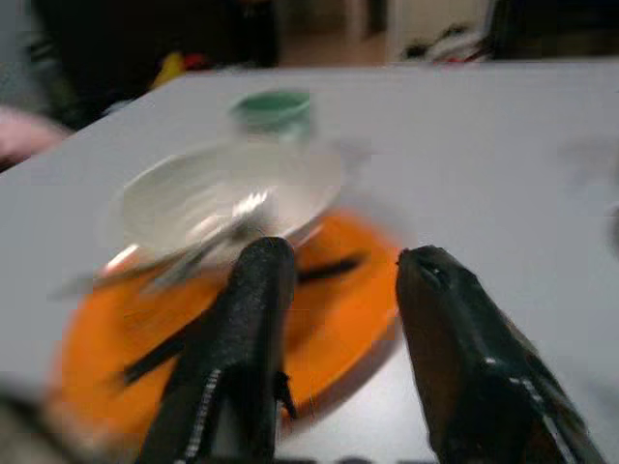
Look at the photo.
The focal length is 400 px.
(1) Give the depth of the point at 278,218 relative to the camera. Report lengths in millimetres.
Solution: 290
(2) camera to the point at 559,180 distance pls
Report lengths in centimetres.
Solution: 36.0
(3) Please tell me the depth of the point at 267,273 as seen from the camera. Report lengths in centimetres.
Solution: 7.7
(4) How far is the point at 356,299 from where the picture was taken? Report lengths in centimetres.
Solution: 25.2
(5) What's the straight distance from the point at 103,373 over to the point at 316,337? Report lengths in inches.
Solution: 4.9
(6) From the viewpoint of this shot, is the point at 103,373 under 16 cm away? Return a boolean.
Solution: false
